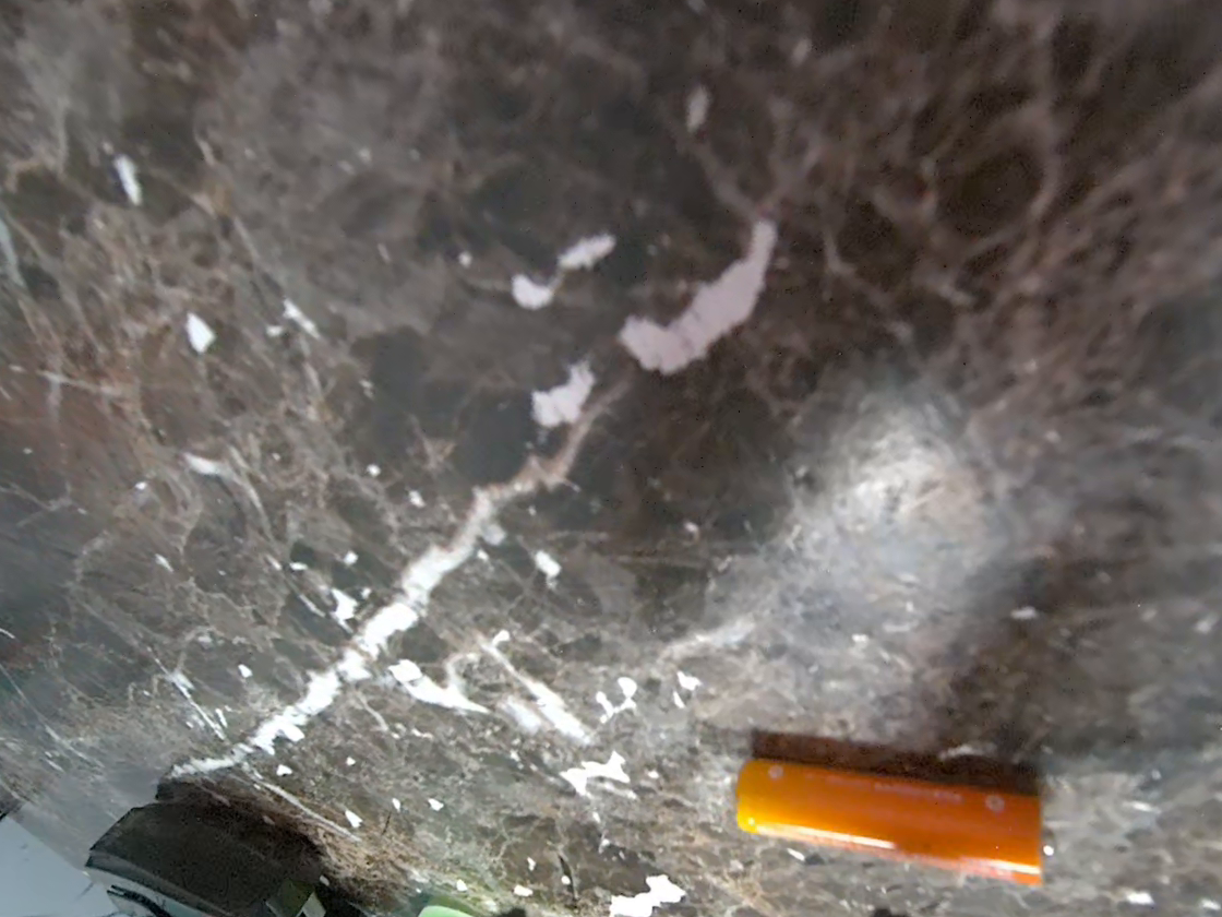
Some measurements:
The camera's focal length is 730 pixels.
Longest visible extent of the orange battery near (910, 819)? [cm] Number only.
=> 4.1
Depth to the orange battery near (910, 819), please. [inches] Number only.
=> 4.0
